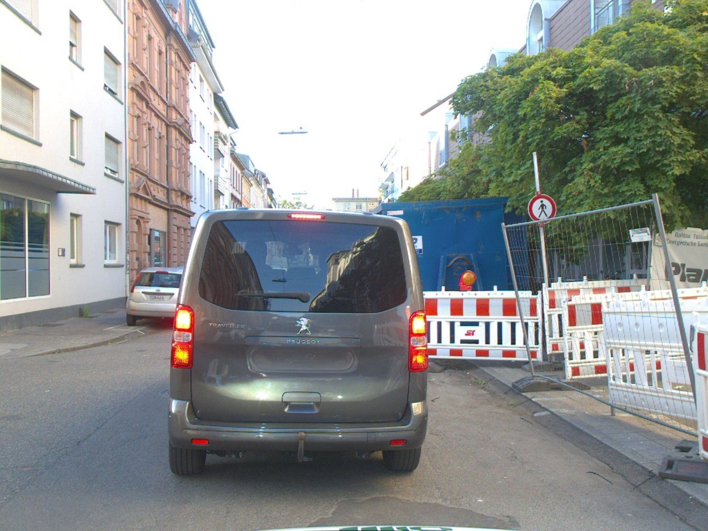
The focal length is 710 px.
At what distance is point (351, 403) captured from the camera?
4784mm

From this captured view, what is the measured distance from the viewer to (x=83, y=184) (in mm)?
18050

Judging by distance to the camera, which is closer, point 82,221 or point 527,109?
point 527,109

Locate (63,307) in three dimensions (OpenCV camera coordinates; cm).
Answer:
(-796, 110, 1966)

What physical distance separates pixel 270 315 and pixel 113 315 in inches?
735

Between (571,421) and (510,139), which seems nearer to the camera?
(571,421)

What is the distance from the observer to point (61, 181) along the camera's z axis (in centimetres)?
1657

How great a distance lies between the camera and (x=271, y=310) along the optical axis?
476cm

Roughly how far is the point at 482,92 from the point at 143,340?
8.64 m

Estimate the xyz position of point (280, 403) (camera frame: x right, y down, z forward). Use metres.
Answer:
(-0.48, 0.86, 4.68)

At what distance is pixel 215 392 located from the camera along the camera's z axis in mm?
4722

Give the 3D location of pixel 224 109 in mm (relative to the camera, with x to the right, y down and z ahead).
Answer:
(-9527, -10940, 52533)

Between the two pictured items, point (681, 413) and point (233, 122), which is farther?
point (233, 122)

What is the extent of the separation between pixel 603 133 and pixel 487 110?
266 centimetres

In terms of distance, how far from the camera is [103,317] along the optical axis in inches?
822

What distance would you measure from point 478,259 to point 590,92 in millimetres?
3240

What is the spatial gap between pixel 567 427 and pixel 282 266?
359cm

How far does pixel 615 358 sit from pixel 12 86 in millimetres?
15110

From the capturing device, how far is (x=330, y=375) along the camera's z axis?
4.77 meters

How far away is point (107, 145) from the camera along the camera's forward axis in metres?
24.3

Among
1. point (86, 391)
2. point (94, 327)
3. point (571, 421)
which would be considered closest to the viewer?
point (571, 421)

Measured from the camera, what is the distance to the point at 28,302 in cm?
1719

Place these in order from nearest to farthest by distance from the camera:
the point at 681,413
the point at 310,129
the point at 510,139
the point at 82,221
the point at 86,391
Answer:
the point at 681,413
the point at 86,391
the point at 510,139
the point at 82,221
the point at 310,129
